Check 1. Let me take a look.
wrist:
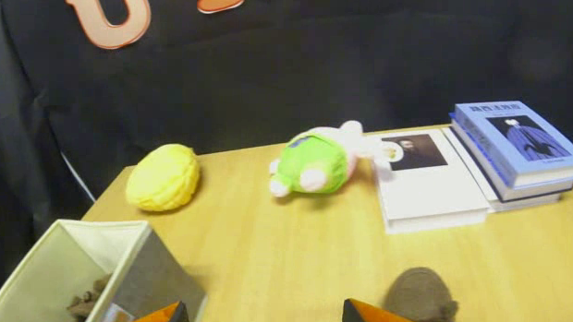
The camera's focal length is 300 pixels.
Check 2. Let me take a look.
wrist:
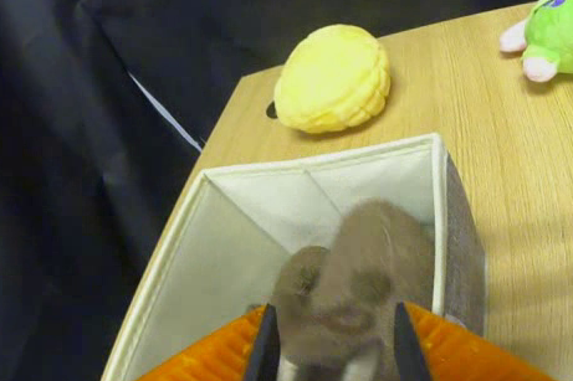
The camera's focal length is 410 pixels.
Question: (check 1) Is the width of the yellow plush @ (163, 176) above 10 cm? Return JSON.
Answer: {"result": true}

